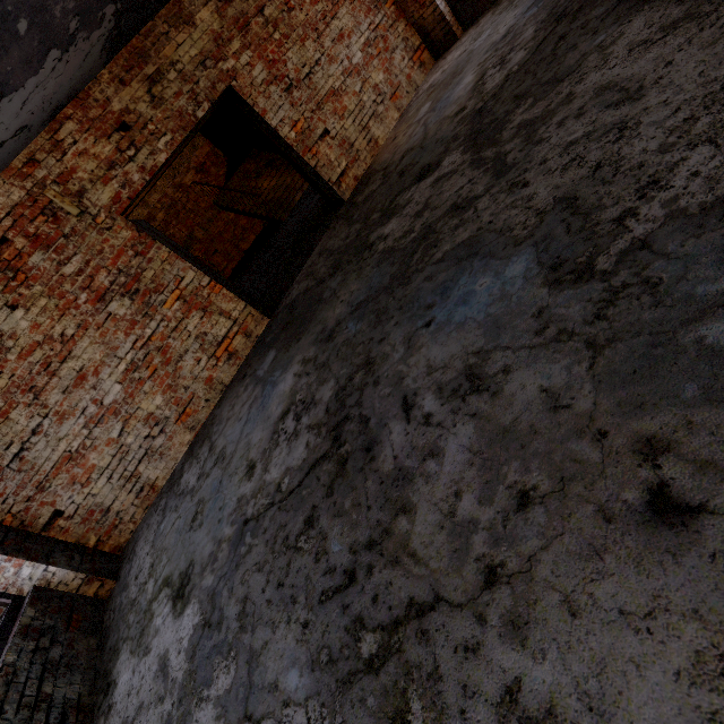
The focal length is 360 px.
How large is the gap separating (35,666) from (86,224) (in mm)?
4299

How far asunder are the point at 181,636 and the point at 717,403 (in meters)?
3.19

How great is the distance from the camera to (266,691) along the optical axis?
1.68 m

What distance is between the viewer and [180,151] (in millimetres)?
4883

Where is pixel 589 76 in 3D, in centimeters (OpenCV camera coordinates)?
(160, -200, 253)

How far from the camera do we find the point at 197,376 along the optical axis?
495 centimetres

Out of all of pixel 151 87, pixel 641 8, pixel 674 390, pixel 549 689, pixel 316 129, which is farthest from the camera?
pixel 316 129

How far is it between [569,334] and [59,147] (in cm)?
548

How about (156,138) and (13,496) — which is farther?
(156,138)

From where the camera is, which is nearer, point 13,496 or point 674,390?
point 674,390

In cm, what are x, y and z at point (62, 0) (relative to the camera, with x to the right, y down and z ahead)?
(-252, -304, 304)

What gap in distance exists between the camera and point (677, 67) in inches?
76.3

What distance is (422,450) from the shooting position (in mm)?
1781

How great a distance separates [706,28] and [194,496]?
5115 mm

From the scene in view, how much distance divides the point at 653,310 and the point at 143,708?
361cm

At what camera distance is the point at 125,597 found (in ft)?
11.9

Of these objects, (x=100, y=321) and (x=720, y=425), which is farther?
(x=100, y=321)

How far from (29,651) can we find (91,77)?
5.77 metres

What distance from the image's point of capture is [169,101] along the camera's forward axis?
4.61m

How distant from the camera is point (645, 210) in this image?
159 cm

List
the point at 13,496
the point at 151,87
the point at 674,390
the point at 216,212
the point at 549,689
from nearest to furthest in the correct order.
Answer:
1. the point at 549,689
2. the point at 674,390
3. the point at 13,496
4. the point at 151,87
5. the point at 216,212

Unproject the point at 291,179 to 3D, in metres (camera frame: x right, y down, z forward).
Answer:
(-2.20, -5.69, 11.28)

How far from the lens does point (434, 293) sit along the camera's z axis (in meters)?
2.48
